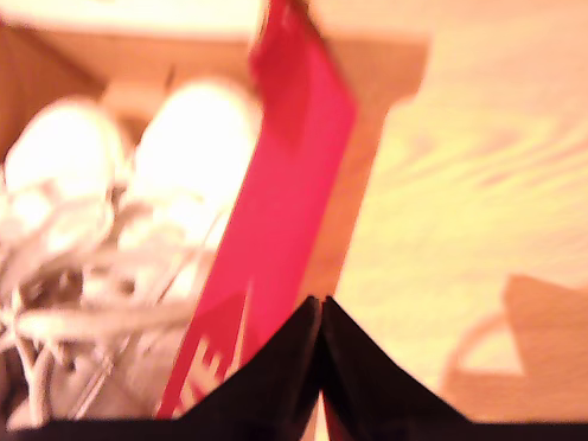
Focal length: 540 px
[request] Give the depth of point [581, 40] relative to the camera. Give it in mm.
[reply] 260 mm or so.
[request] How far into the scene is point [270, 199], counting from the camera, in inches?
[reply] 8.9 in or so.
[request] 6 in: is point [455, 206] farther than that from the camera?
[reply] Yes.
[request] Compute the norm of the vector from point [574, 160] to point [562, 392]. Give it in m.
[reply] Somewhere around 0.102 m.
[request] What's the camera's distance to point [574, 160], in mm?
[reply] Roughly 241 mm from the viewpoint.
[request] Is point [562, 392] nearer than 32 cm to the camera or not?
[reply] Yes.
